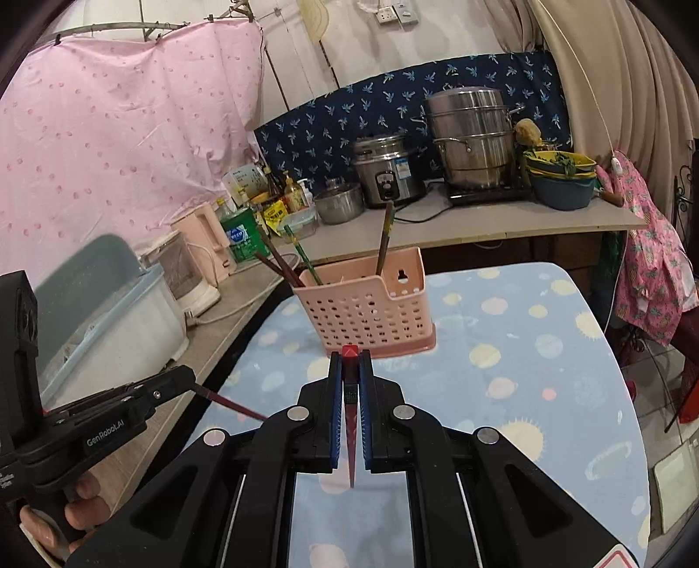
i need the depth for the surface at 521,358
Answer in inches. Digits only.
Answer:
12.5
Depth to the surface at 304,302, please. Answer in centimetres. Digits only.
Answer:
39.7
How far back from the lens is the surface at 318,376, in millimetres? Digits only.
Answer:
425
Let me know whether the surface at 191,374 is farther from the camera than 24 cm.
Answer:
No.
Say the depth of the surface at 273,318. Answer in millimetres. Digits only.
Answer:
625
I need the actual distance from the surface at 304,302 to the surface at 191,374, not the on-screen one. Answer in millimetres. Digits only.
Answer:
242
